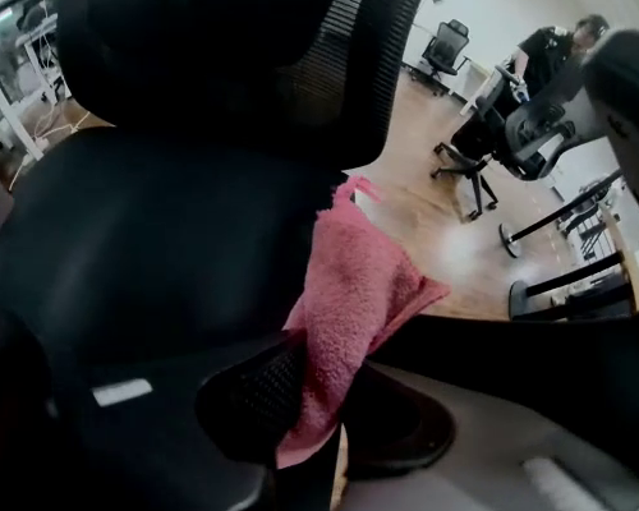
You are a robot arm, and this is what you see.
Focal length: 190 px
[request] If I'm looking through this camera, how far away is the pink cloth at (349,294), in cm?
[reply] 9.0 centimeters.
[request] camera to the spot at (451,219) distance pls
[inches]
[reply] 38.6 inches.
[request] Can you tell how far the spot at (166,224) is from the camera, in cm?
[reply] 14.5 centimeters.
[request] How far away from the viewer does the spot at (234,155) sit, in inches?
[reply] 7.6 inches.
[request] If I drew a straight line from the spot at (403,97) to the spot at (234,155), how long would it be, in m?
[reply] 2.276 meters.
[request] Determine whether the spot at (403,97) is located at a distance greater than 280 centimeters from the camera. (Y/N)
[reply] N.
